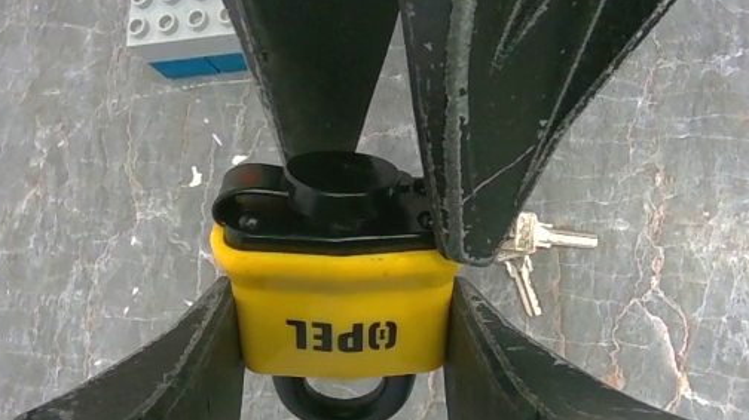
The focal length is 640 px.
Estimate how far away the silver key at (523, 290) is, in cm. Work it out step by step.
Physical size: about 2.4 cm
Edges: (517, 258), (528, 315)
Size in the image = sqrt((528 - 517)^2 + (315 - 258)^2) = 58 px
Depth = focal length * physical size / size in the image = 640 * 2.4 / 58 = 26.5 cm
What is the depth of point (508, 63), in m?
0.094
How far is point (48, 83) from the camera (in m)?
0.372
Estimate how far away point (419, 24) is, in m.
0.087
